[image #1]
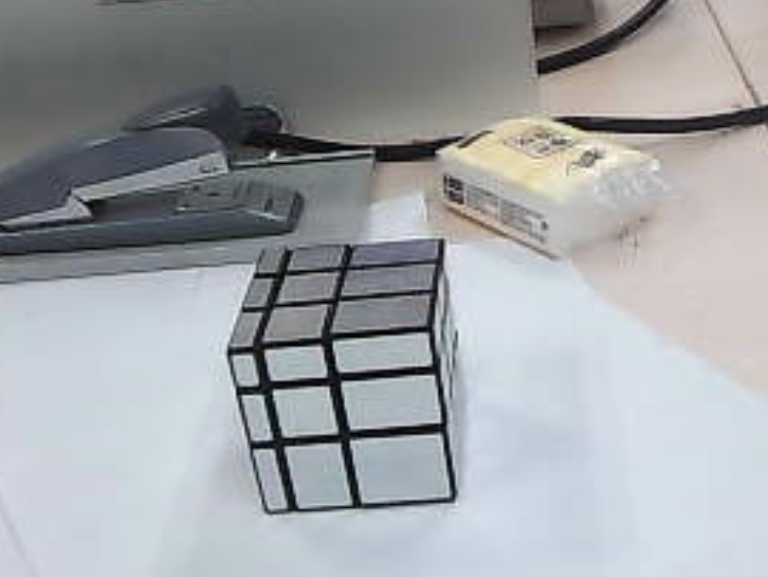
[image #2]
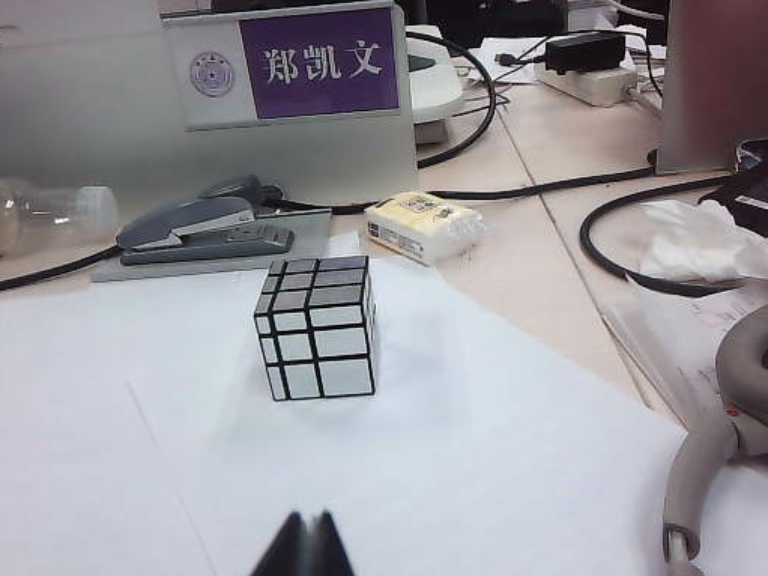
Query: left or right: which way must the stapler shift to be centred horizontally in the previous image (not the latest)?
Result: Right
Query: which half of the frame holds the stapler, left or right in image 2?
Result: Left
